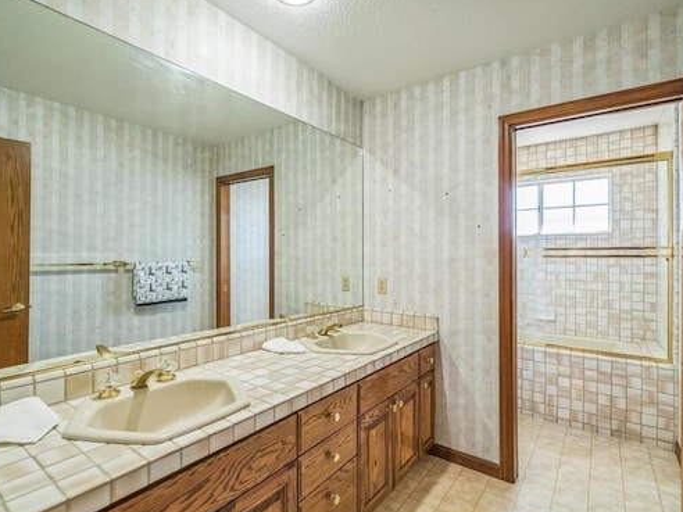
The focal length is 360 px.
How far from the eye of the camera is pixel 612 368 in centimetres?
254

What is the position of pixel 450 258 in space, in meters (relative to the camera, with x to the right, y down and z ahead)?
(0.68, 0.02, 2.24)

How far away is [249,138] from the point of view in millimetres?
1901

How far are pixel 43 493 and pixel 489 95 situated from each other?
2474mm

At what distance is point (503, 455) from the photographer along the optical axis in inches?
80.3

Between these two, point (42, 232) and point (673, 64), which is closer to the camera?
point (42, 232)

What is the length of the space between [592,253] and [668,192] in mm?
832

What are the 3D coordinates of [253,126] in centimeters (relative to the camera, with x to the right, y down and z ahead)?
(-46, -68, 191)

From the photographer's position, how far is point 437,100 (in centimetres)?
230

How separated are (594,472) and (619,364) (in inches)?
31.9

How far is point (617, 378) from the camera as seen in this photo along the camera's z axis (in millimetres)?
2529

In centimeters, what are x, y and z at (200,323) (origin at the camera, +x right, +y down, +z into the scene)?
(-66, 32, 166)

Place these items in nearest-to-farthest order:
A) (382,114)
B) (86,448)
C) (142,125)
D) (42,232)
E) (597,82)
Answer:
(86,448), (42,232), (142,125), (597,82), (382,114)

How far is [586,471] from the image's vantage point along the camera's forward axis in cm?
211

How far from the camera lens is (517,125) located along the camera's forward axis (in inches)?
80.9

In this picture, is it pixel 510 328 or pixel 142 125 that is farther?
pixel 510 328

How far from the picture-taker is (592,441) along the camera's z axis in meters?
2.45

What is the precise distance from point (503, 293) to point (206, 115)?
1819mm

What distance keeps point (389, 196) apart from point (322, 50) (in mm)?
969

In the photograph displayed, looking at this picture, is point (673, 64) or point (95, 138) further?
point (673, 64)

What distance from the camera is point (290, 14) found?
1697 mm

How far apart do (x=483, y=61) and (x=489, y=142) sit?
0.46 m

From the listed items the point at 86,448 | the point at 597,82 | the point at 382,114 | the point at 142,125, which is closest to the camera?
the point at 86,448
